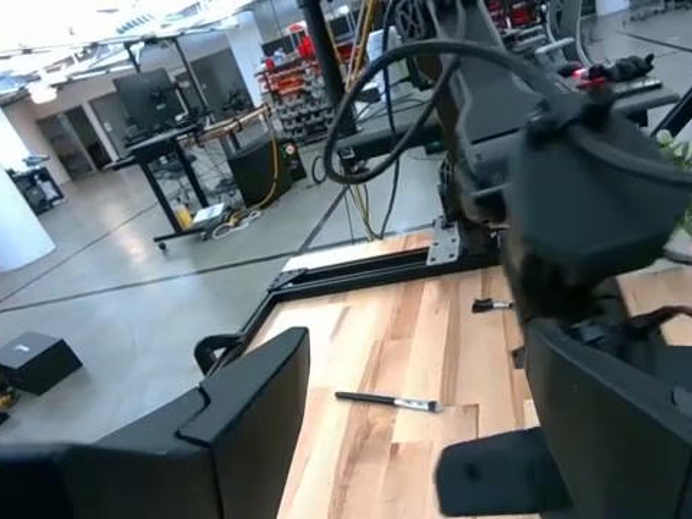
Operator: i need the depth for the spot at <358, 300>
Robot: I'd say 749 millimeters.
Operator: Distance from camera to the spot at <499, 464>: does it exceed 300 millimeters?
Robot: no
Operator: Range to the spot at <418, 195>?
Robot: Maybe 3503 millimeters.
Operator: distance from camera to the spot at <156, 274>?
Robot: The spot at <156, 274> sits about 4035 millimeters away.
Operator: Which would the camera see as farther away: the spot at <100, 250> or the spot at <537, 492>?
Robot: The spot at <100, 250> is further.
